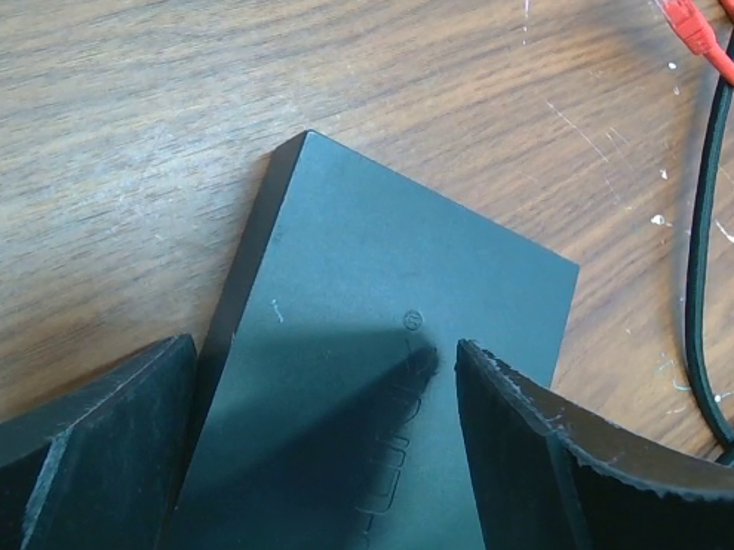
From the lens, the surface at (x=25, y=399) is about 0.135 m away.
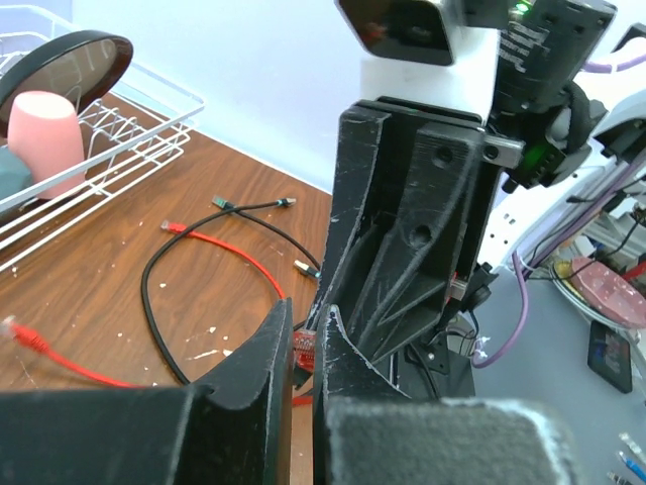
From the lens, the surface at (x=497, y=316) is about 0.723 m away.
